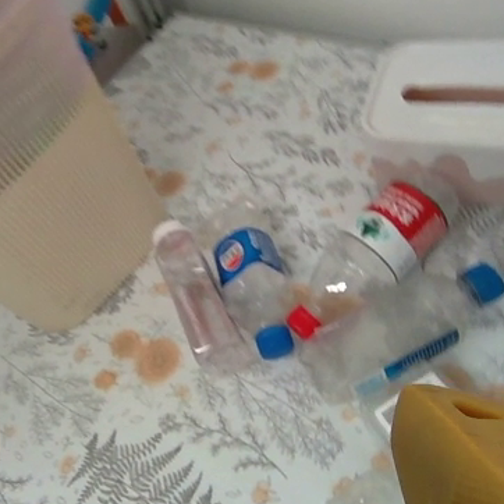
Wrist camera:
Query: Is the blue-capped bottle located at (255, 286) too wide to fit between the fingers when they open to 2.5 cm?
Result: yes
Query: The spot occupied by the blue cap located at (274, 340) is where the blue-capped bottle located at (255, 286) needs to end up; what move in the camera's left/right, up/down and forward/back directions gets it there? Give it in cm. No need to be exact.
Result: 1 right, 4 down, 3 back
